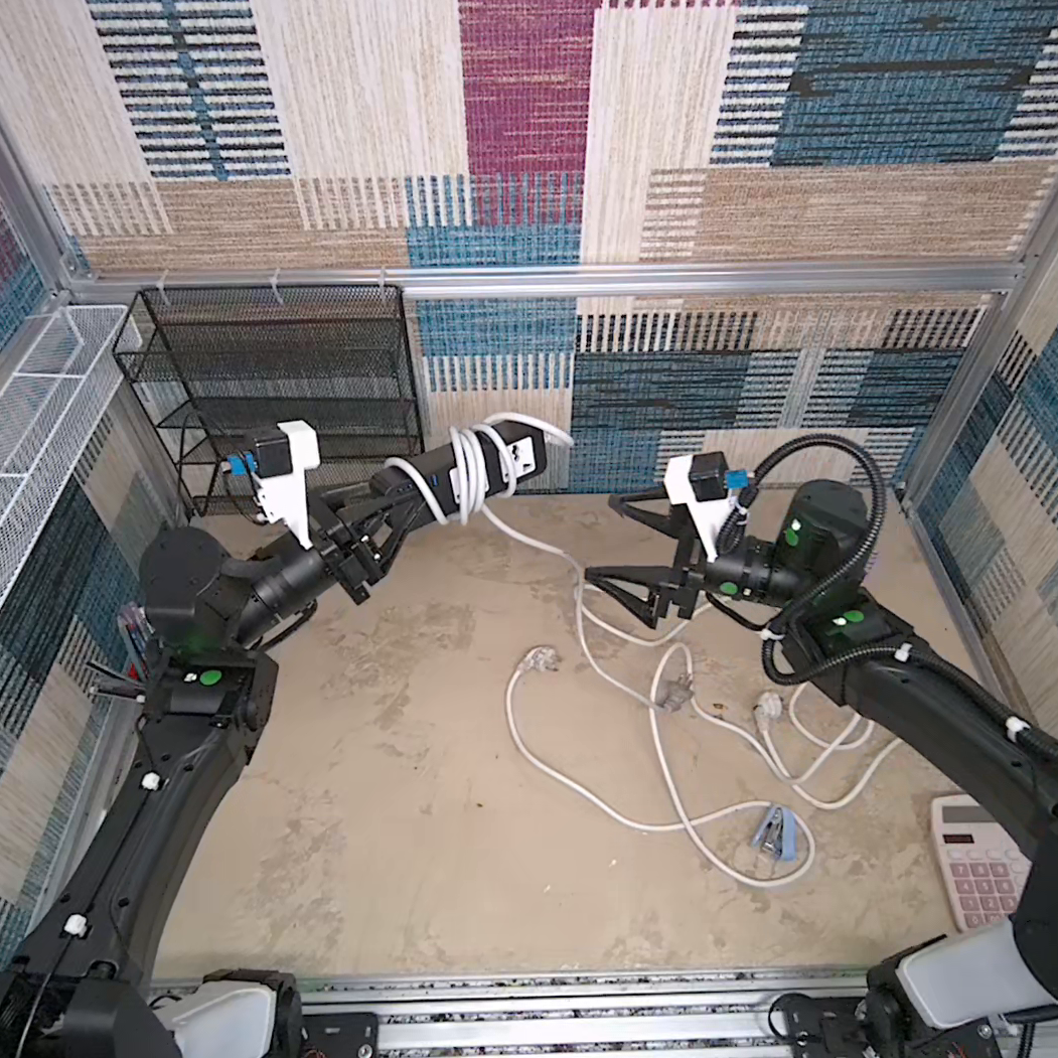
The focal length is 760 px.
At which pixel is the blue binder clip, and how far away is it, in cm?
(778, 834), 86.5 cm
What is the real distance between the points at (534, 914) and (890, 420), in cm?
88.8
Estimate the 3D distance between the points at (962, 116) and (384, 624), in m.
0.916
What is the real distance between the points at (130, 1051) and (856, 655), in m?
0.536
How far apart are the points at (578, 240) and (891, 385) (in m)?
0.525
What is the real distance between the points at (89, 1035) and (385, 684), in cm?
64.7
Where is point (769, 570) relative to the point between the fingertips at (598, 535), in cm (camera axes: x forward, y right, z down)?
-4.5, 14.6, 3.3
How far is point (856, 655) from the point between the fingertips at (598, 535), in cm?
24.5
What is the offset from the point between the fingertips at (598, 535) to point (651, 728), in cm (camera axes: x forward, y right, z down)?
20.8, 8.6, 22.3
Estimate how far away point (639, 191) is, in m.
0.893
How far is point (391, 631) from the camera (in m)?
1.074
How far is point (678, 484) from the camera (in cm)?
62.5
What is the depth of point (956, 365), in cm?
108.7
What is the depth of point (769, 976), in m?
0.824
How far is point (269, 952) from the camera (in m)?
0.820
